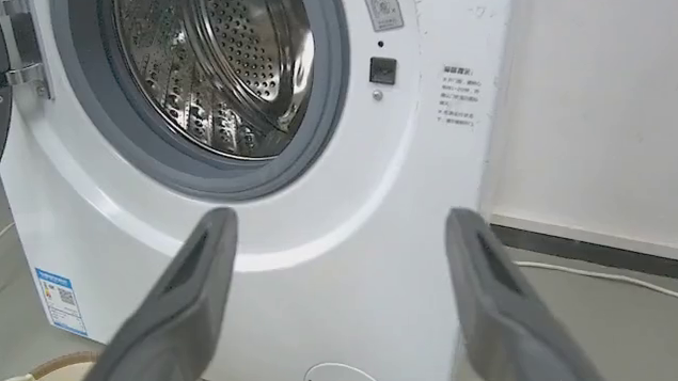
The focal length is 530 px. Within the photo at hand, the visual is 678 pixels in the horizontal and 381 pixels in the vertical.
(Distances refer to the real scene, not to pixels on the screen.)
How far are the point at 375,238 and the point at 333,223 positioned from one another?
51 mm

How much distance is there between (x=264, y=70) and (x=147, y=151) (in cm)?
34.2

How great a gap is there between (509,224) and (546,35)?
363 mm

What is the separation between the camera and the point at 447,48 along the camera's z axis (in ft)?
1.303

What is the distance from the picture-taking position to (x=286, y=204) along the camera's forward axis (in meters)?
0.543

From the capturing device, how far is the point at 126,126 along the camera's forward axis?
1.974ft

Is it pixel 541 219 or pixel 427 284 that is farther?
pixel 541 219

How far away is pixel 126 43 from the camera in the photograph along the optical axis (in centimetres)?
62.2

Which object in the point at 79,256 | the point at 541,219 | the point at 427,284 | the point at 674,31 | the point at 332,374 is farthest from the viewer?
the point at 541,219

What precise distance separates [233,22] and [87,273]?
1.431ft

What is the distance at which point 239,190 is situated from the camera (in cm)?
55.8

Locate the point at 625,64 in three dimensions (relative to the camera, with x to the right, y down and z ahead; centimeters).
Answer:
(45.9, -20.3, 84.6)

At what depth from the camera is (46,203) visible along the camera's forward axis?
665 mm

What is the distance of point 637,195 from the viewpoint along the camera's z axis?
928 mm

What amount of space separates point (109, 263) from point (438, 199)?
0.446 m

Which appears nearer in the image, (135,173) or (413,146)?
(413,146)

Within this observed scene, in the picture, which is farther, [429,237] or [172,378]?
[429,237]

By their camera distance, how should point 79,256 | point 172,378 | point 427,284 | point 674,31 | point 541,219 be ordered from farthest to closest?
point 541,219
point 674,31
point 79,256
point 427,284
point 172,378

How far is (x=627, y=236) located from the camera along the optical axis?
0.963 m

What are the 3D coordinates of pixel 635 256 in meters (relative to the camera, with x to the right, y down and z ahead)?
(0.545, 0.121, 0.968)

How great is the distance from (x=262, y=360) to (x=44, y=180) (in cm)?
35.2

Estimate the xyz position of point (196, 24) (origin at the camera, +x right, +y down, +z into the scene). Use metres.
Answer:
(-0.206, -0.242, 0.754)

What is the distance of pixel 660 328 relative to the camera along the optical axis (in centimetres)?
86.0
